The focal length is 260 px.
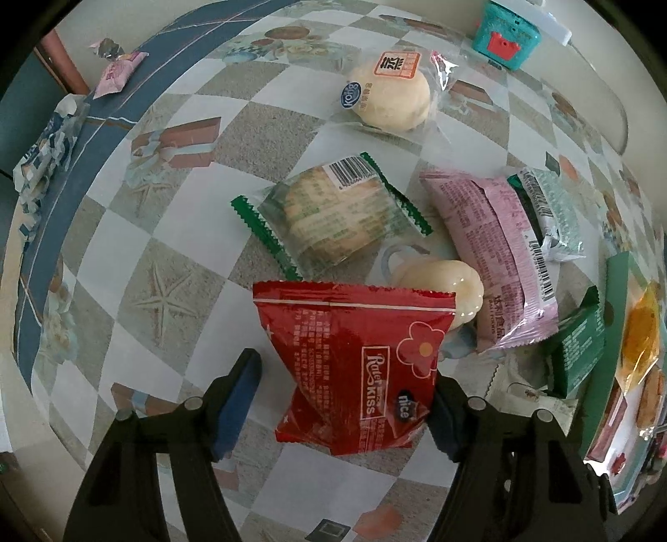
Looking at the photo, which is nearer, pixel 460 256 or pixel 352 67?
pixel 460 256

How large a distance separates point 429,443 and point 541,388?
90 mm

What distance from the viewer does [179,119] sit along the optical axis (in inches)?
5.92

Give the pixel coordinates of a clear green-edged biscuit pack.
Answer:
(333, 220)

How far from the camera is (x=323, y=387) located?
0.271ft

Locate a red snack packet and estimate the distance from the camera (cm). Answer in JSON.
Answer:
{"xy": [354, 363], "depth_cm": 8.3}

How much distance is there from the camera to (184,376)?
0.121 meters

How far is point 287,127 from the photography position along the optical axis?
148 mm

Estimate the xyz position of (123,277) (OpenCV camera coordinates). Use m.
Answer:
(-0.139, -0.006, 0.128)

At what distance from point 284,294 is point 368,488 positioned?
0.121 metres

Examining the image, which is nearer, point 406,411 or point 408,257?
point 406,411

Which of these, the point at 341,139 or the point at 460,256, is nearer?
the point at 460,256

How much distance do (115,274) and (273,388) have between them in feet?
0.438

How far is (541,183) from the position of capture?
0.120 meters

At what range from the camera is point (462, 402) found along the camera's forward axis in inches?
2.96

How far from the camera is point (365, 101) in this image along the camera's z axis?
0.120 metres

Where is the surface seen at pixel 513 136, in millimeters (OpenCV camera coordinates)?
(161, -133, 155)

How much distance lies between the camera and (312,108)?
152mm

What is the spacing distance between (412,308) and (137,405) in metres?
0.170
